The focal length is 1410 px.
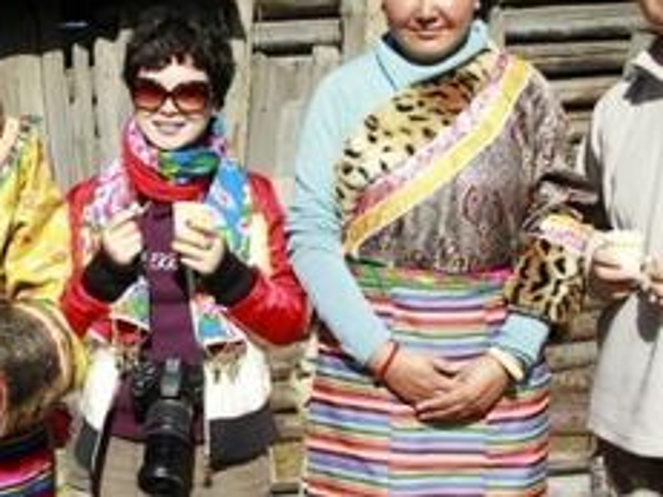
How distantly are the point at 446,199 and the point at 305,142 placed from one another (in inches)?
14.2

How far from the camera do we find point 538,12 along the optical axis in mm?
8770

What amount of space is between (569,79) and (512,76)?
226 inches

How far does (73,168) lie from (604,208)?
4754 millimetres

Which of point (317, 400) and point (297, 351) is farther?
point (297, 351)

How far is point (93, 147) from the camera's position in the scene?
7.74m

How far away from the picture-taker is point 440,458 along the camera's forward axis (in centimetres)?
335

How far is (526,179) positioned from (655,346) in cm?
46

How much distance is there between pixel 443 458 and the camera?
335 centimetres

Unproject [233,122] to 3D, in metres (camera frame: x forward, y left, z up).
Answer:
(7.82, 0.54, 0.70)

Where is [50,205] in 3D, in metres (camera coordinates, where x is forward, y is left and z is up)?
(3.36, 0.67, 0.10)

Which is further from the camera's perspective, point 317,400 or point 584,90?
point 584,90

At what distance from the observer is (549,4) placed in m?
8.84

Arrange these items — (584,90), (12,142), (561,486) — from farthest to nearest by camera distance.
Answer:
(584,90) > (561,486) > (12,142)

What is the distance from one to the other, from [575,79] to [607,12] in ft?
1.45

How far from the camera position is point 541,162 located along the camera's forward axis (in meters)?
3.34

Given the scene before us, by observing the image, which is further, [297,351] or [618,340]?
[297,351]

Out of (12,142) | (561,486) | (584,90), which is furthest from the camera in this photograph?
(584,90)

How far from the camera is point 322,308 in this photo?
3.30 m

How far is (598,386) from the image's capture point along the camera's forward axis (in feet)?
11.6

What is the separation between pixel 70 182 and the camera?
7865 mm

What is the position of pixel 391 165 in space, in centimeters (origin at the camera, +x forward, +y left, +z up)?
(328, -13, 19)

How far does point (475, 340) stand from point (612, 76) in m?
6.00
